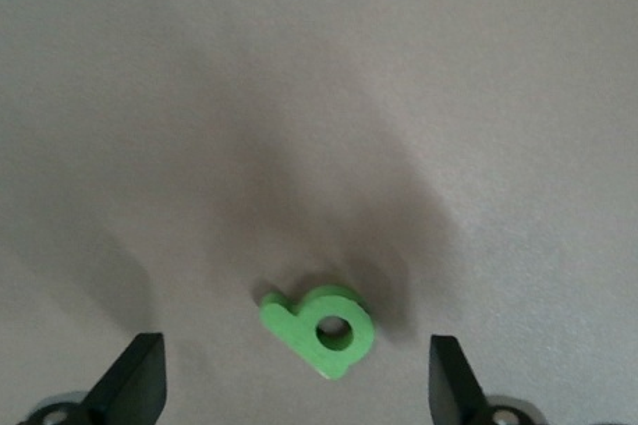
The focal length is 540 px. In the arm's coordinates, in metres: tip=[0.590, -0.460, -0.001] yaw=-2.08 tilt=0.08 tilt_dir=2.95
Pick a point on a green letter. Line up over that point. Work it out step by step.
Green letter: pixel (322, 328)
Spot straight below the gripper: (296, 366)
Offset right in the image ≈ 0.008 m
Offset up in the image ≈ 0.014 m
Image right, in the arm's axes = (cos(yaw), sin(yaw)) = (cos(-2.08), sin(-2.08)) = (-0.487, -0.873)
Image up, in the arm's axes = (-sin(yaw), cos(yaw)) = (0.873, -0.487)
Move = offset right × image right + offset up × image up = 0.008 × (-0.487, -0.873) + 0.014 × (0.873, -0.487) = (0.008, -0.014) m
New position = tip + move = (0.590, -0.460) + (0.008, -0.014) = (0.598, -0.474) m
Distance to move = √(0.008² + (-0.014)²) = 0.016 m
Already lined up (within 0.02 m)? 0.016 < 0.02, so yes
